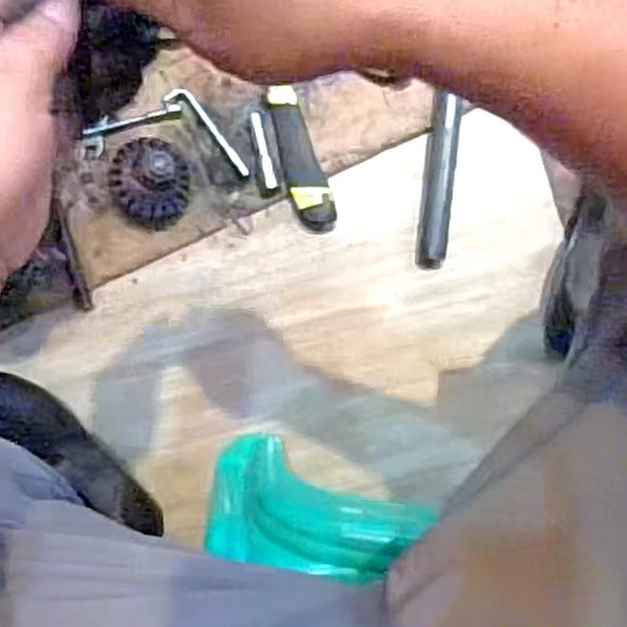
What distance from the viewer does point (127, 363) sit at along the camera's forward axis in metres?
0.767

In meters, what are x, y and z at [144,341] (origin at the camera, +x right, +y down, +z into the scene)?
(-0.174, 0.028, 0.769)

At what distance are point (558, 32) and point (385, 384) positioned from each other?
57.8cm

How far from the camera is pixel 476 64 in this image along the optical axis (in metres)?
0.221

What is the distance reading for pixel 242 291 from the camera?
2.535 ft

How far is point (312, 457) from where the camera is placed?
2.546 ft

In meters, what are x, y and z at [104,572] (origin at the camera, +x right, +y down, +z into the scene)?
(-0.104, 0.127, 0.374)

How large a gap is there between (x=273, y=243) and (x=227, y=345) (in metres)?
0.114

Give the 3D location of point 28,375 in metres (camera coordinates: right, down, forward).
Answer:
(-0.297, 0.063, 0.769)

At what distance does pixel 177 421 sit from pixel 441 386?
0.865ft

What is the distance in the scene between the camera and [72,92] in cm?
73.5

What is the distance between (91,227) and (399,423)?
36.3cm

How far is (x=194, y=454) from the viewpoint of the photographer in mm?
778

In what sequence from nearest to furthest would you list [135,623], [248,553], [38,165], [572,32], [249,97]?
[572,32] < [38,165] < [135,623] < [248,553] < [249,97]

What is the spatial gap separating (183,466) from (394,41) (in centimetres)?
62.2

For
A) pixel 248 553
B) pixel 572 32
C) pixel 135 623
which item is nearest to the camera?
pixel 572 32

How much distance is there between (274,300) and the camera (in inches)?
30.47

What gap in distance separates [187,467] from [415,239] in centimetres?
32.3

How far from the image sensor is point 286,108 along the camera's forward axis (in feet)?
2.480

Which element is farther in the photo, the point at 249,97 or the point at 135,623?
the point at 249,97

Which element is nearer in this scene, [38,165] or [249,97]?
[38,165]

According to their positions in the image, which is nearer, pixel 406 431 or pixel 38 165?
pixel 38 165

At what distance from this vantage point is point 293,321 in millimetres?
777
